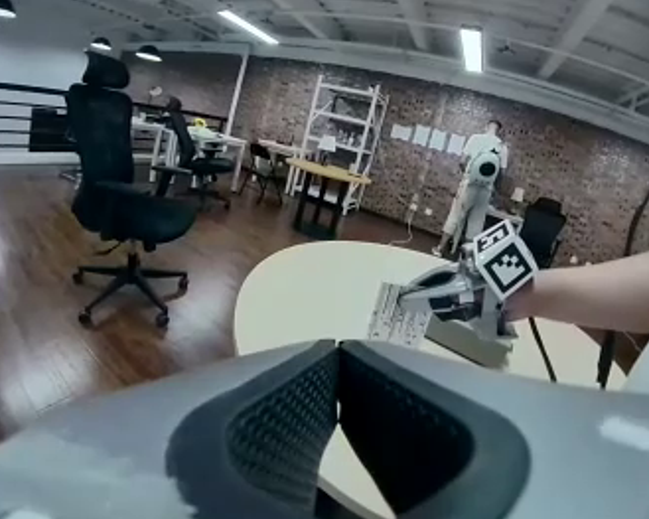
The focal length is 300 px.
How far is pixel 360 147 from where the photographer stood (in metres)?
3.943

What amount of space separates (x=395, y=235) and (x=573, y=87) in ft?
11.021

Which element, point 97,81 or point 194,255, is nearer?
point 97,81

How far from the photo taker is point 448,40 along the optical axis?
314.4 centimetres

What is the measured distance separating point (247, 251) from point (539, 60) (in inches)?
169.01

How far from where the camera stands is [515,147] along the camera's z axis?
352.3 centimetres

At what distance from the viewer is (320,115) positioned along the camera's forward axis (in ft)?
13.812

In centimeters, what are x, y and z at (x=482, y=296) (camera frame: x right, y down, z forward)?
(22.3, 6.0, 40.5)

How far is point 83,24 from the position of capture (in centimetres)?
359.8

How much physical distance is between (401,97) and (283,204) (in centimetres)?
237.9

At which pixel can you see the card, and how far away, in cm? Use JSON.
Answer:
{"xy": [399, 312], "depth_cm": 46.0}

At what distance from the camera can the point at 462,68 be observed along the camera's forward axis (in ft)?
10.947

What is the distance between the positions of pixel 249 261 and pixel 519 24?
3.774 metres

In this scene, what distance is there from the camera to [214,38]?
464.1cm

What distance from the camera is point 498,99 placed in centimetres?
339.7

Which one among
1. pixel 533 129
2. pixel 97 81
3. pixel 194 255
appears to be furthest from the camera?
pixel 533 129

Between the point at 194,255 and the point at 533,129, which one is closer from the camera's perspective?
the point at 194,255

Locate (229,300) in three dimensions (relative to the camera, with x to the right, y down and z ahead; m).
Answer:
(-0.590, 0.272, 1.867)
